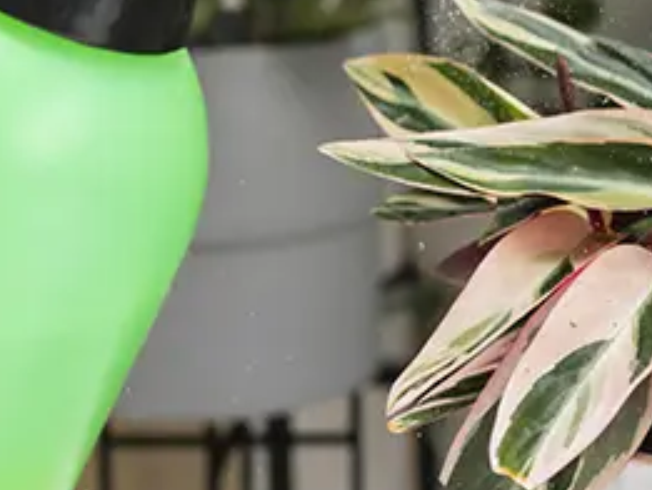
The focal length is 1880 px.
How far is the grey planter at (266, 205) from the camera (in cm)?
109.6
